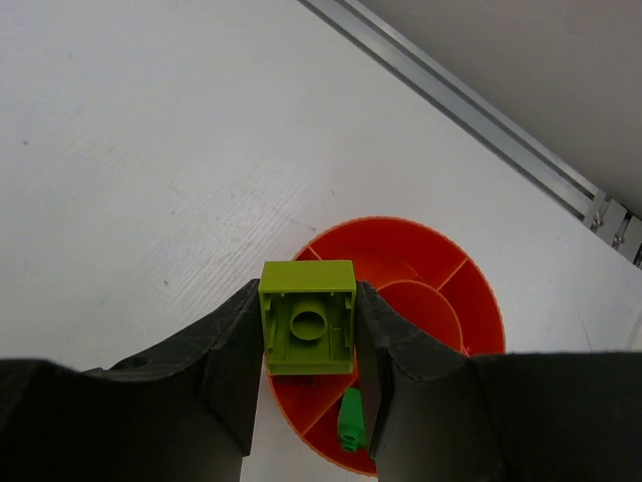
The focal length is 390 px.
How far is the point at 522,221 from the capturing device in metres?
0.375

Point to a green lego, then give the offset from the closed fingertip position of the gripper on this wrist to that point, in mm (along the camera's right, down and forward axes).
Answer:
[350,420], offset (19, 72, 49)

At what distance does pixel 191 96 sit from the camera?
33.4cm

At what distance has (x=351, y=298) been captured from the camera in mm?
130

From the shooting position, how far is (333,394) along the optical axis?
8.54 inches

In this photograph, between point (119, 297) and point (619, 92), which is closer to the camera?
point (119, 297)

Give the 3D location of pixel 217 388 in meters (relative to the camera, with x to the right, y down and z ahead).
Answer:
(-0.022, 0.029, 0.081)

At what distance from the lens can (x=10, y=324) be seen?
0.885ft

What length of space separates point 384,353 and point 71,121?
13.24 inches

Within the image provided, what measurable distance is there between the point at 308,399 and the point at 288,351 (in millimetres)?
102

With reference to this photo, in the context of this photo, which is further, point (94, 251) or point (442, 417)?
point (94, 251)

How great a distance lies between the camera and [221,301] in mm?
303

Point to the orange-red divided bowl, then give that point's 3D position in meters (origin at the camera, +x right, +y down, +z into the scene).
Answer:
[431, 261], at (0.075, 0.010, 0.274)

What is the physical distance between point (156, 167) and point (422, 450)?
314 mm

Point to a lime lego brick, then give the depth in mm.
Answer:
[308,319], 140 mm

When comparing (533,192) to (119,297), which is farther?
(533,192)

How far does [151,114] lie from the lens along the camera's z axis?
0.324 meters

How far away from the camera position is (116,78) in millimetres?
324

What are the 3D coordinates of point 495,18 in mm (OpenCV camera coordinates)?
(163, -217, 371)

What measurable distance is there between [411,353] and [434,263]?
203mm
